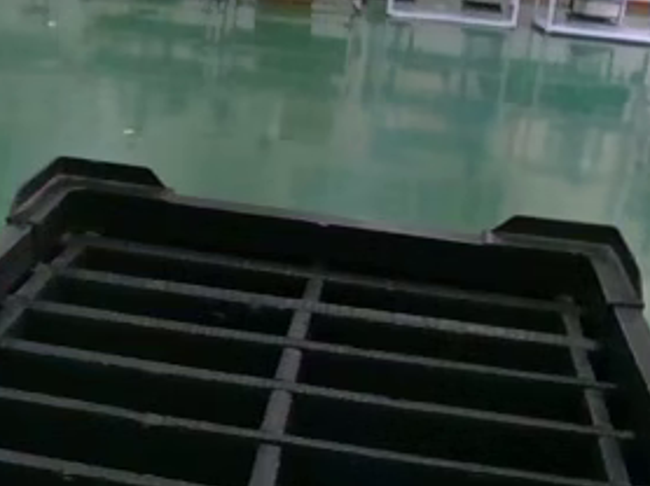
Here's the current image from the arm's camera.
(1) Could you figure out which of point 36,31 and point 569,452 is farther away?
Solution: Point 36,31
(2) Q: distance between point 648,141 and point 36,31, in cm?
Solution: 301 cm
(3) So how far is point 569,452 from point 503,346, in cm?
Solution: 8 cm
(4) How far does the camera sit from point 648,141, in cm?
Solution: 398 cm
(5) Estimate the distance between the camera and point 59,307. Report lengths in cm.
Solution: 45 cm
